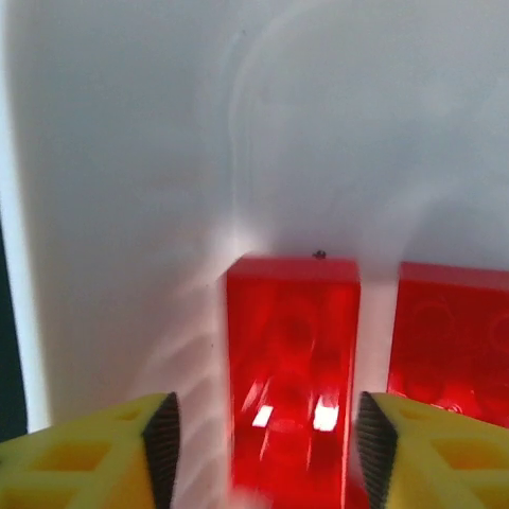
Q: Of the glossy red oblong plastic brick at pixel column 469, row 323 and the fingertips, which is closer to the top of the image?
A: The glossy red oblong plastic brick at pixel column 469, row 323 is closer to the top edge than the fingertips.
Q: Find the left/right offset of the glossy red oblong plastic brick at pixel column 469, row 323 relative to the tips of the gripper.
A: It comes to 4.5 centimeters right.
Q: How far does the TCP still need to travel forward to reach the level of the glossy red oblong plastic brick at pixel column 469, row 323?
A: Approximately 0.9 centimeters.
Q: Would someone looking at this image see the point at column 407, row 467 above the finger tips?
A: No.
